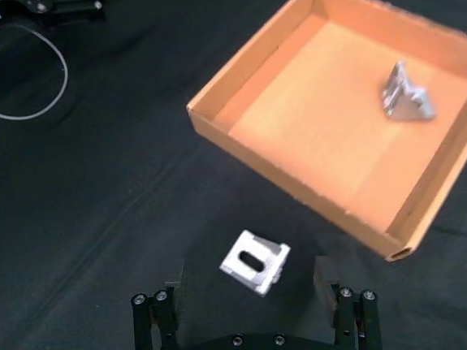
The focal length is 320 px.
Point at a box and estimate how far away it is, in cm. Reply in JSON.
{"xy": [292, 105], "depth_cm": 30.8}
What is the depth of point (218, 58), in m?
0.348
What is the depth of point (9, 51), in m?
0.377
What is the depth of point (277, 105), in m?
0.309
